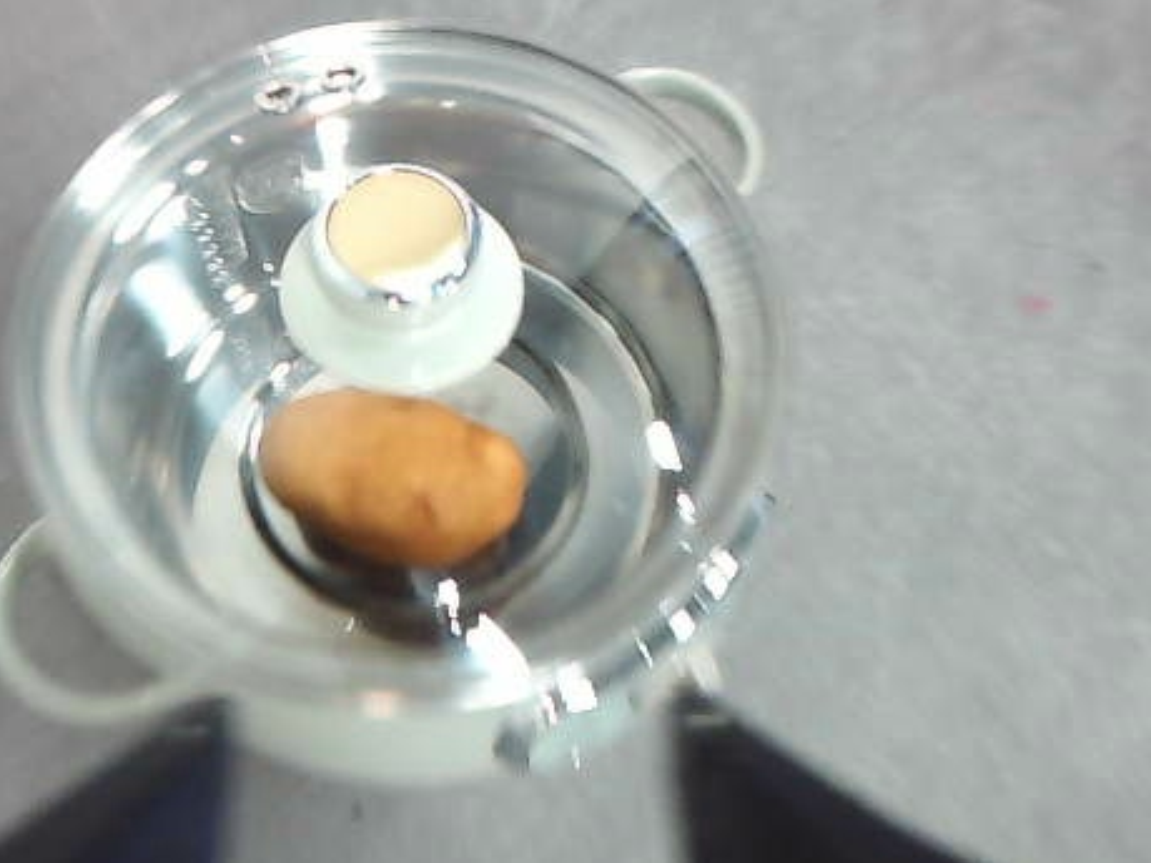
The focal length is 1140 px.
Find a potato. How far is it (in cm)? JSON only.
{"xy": [407, 482], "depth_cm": 40.0}
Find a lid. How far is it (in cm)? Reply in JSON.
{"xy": [166, 334], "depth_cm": 39.5}
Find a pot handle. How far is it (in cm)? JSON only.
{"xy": [690, 89], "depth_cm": 41.7}
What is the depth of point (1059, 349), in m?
0.518
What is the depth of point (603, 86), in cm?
38.5
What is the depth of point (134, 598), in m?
0.337
